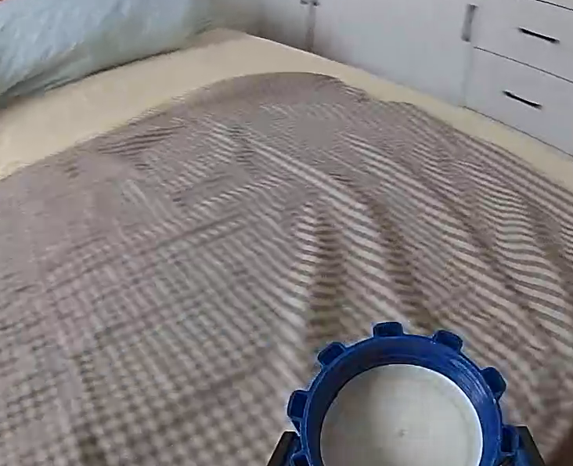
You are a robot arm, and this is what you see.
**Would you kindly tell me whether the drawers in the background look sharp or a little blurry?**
A little blurry

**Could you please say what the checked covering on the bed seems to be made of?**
It seems to be made of woven fabric.

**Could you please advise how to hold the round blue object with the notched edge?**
Grip it by its outer rim

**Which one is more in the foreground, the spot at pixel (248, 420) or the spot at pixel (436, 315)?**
the spot at pixel (248, 420)

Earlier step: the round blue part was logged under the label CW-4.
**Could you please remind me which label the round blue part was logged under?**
CW-4

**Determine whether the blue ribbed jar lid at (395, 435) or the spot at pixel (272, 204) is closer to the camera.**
the blue ribbed jar lid at (395, 435)

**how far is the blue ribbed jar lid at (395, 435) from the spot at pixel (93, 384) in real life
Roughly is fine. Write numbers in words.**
thirty-one centimetres

